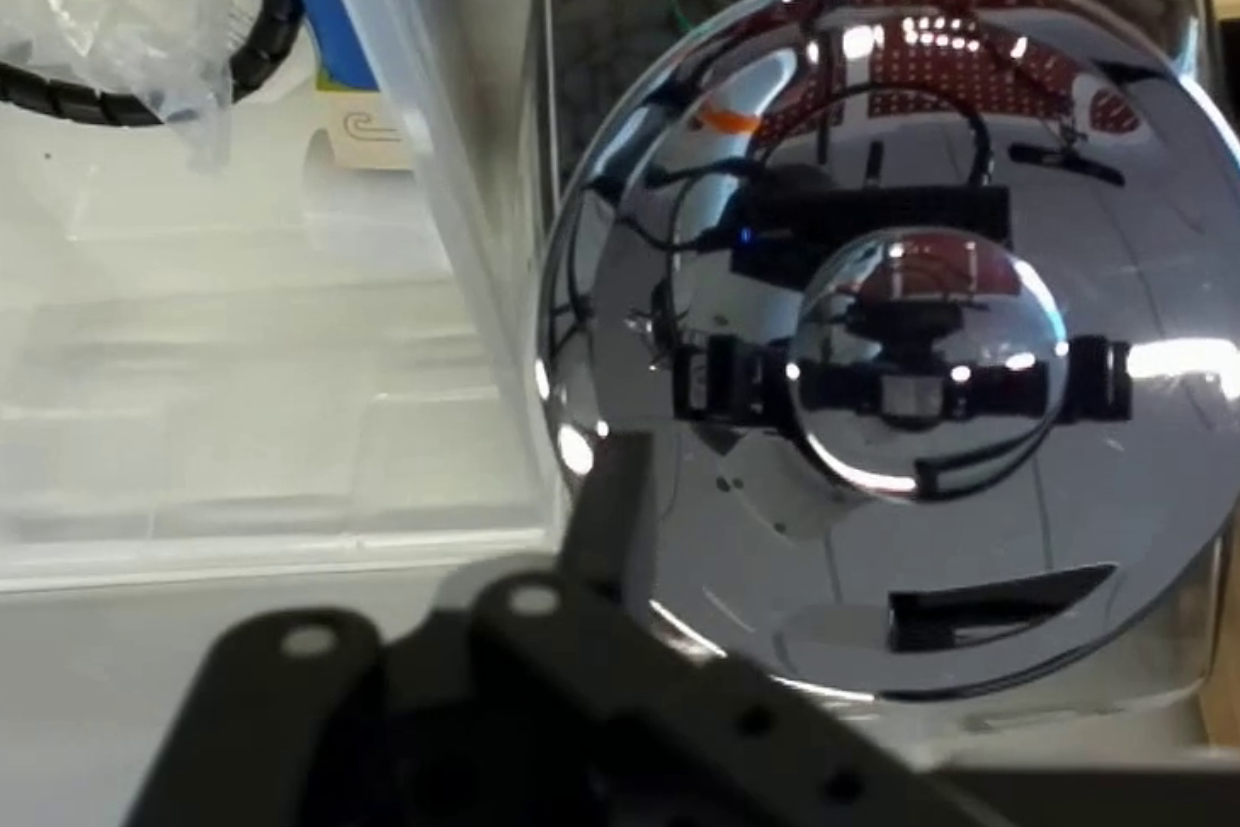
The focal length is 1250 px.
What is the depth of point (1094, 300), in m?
0.21
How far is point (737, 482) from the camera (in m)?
0.21
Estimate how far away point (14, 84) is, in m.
0.35
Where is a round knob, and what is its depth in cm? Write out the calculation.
Pixel: (927, 349)
Opposite edges: (788, 364), (1067, 364)
Size in pixels = 1067 - 788 = 279 px
True size ~ 4.6 cm
Depth = focal length * true size / size in pixels = 1250 * 4.6 / 279 = 20.6 cm
